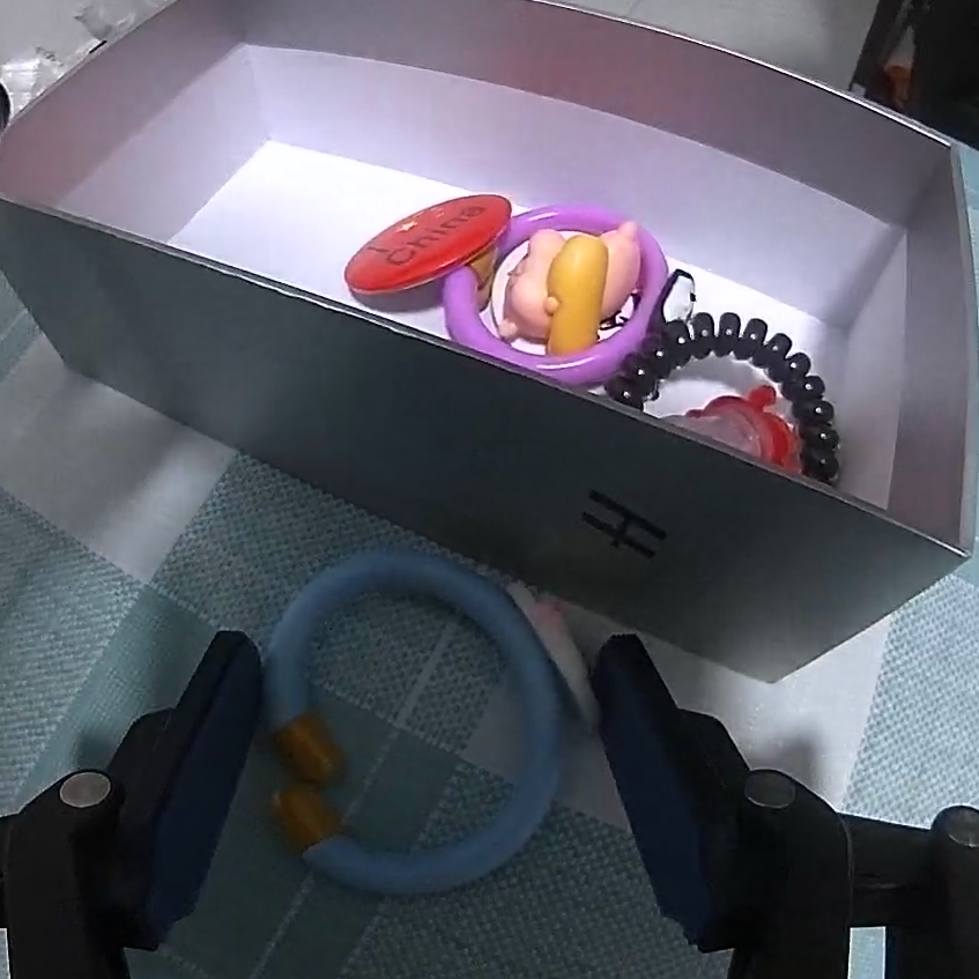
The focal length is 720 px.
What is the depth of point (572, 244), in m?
0.132
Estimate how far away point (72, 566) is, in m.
0.138
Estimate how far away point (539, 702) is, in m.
0.112
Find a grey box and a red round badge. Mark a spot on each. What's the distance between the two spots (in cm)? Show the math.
Grey box: pixel (296, 378), depth ≈ 10.6 cm
Red round badge: pixel (428, 244), depth ≈ 15.1 cm
Difference in the image plane ≈ 4.0 cm
Depth difference = 15.1 - 10.6 = 4.5 cm
Distance = √(difference in the image plane² + depth difference²) = √(4.0² + 4.5²) = 6.0 cm
